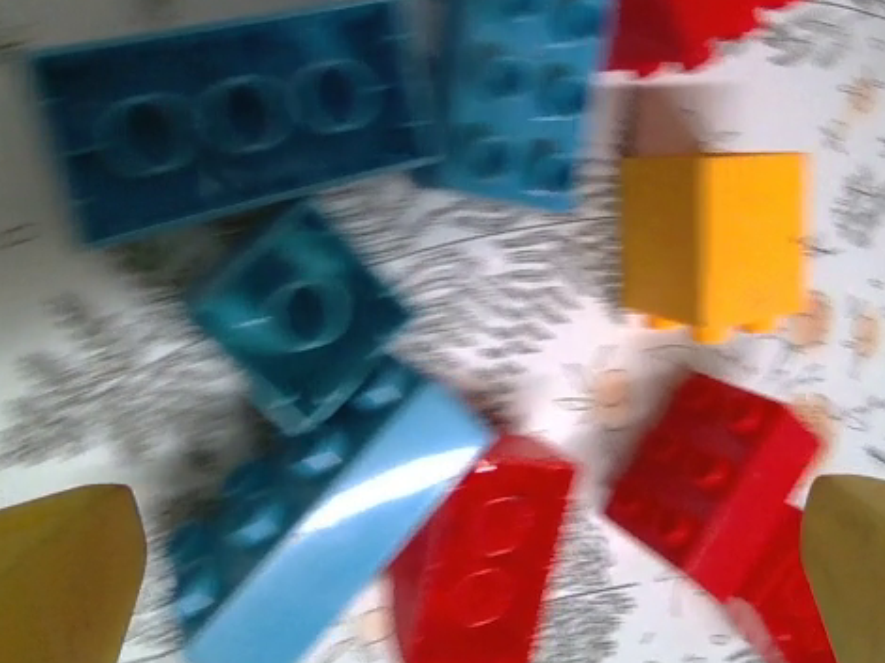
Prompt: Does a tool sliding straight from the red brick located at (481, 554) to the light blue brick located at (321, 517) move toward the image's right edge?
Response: no

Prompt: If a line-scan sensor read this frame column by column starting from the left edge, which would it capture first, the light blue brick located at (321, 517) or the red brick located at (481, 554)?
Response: the light blue brick

